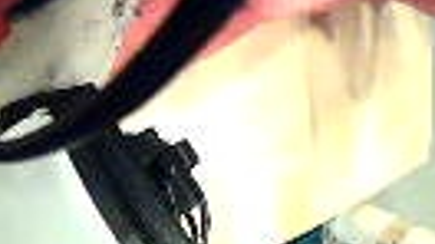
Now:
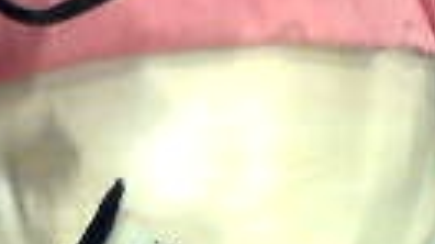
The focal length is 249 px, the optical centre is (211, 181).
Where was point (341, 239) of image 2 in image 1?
[268, 127]
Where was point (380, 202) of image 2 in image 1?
[307, 99]
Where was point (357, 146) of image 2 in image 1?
[261, 51]
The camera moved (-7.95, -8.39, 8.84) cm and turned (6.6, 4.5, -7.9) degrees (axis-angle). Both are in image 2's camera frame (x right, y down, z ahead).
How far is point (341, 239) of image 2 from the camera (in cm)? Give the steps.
Same point in image 1: (268, 127)
Lens distortion: too large to triangulate
Depth by eye ≈ 23.7 cm
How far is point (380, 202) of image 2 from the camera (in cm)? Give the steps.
Same point in image 1: (307, 99)
Lens distortion: too large to triangulate
Depth by eye ≈ 26.0 cm
